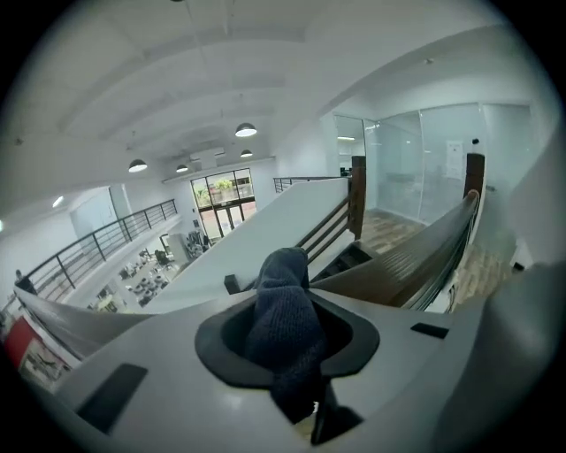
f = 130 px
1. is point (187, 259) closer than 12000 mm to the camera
yes
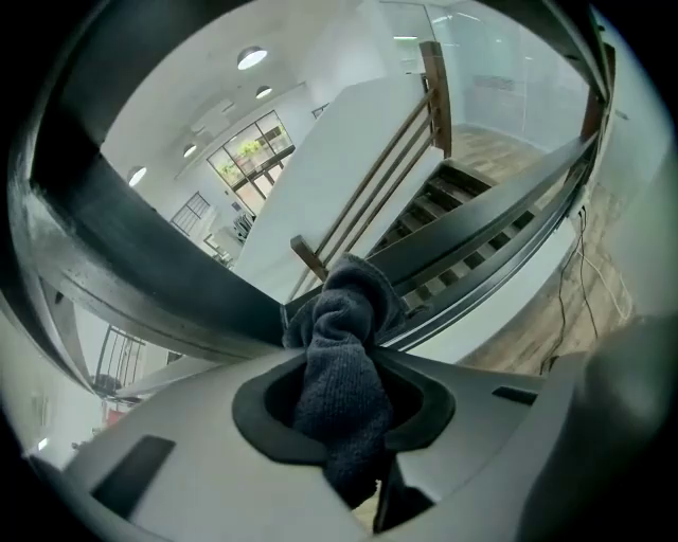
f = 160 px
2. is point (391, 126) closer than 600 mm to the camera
no
